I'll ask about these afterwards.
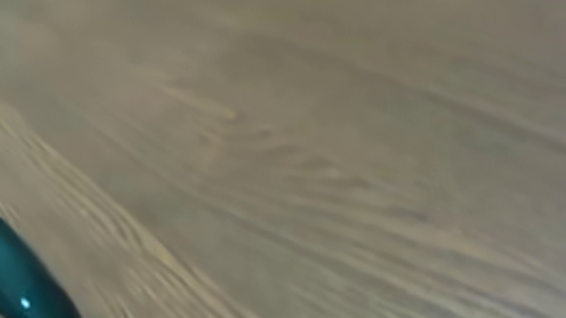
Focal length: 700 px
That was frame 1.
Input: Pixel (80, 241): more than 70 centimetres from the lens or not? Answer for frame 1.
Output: No.
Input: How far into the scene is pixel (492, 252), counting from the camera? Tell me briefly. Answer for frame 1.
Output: About 43.2 centimetres from the camera.
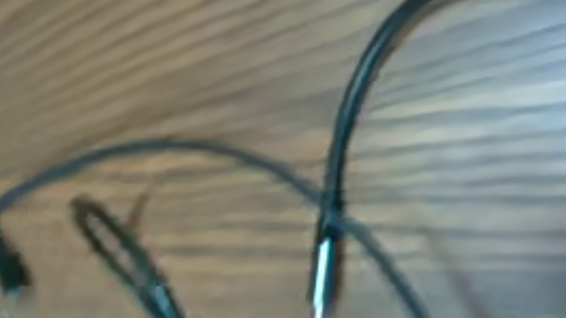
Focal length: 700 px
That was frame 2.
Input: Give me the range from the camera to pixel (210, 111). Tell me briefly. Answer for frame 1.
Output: 58.8 centimetres from the camera.
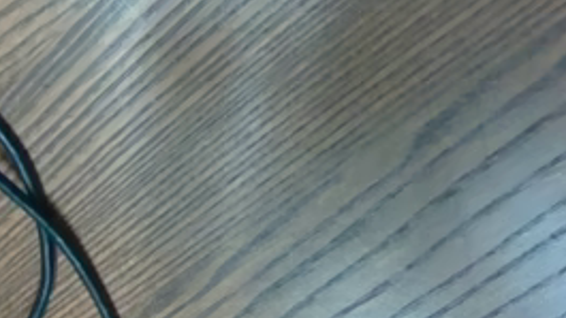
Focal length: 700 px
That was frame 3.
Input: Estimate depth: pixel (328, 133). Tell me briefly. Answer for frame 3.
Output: 22.4 centimetres.
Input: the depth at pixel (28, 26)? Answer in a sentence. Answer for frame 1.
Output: I'd say 78.7 centimetres.
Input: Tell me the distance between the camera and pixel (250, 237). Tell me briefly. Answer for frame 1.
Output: About 48.4 centimetres from the camera.
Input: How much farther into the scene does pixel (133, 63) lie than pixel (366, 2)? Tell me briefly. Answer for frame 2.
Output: 4.8 centimetres more distance.
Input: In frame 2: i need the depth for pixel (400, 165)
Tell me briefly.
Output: Depth: 23.2 centimetres.
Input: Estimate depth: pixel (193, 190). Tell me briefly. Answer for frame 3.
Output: Maybe 23.2 centimetres.
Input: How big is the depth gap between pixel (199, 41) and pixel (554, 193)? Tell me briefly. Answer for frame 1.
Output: About 21.3 centimetres further away.
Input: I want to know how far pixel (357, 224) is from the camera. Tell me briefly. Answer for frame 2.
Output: Roughly 24.0 centimetres from the viewpoint.
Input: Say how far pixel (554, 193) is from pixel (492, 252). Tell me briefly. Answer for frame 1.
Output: Roughly 5.5 centimetres in a straight line.
